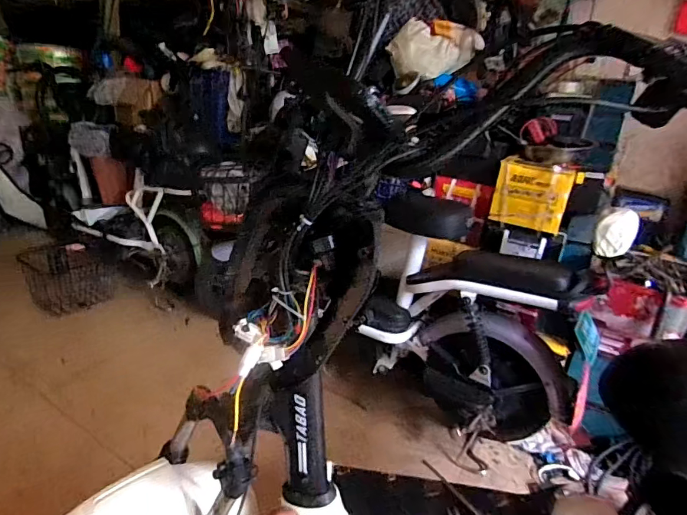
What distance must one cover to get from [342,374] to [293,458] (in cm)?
80.1

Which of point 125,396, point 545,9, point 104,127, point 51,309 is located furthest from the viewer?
point 104,127

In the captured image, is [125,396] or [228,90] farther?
[228,90]

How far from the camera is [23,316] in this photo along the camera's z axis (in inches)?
68.77

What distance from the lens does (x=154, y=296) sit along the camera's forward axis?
188.7 centimetres

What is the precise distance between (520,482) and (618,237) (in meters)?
0.76

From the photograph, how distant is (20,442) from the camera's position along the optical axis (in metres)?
1.15

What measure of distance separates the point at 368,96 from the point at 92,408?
1413 millimetres

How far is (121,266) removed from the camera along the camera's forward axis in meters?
1.99

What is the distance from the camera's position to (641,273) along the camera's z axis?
4.432 ft

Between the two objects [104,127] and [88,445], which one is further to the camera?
[104,127]

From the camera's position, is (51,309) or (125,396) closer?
(125,396)

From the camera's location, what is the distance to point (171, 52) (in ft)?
5.92

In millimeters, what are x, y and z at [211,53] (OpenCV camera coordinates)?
(-520, -804, 1610)

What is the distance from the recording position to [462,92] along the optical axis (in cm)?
160.6

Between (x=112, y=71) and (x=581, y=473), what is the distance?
2.47 meters

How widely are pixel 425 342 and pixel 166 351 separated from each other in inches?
36.55

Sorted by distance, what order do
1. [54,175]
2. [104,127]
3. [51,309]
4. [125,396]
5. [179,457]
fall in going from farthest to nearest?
[54,175] > [104,127] > [51,309] > [125,396] > [179,457]

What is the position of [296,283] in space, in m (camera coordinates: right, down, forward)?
(-0.056, 0.028, 0.489)

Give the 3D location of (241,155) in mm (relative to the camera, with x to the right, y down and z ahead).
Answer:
(-431, -431, 1744)

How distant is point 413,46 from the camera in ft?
4.99

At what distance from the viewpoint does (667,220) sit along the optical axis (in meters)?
1.57

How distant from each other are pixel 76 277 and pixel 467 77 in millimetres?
1909
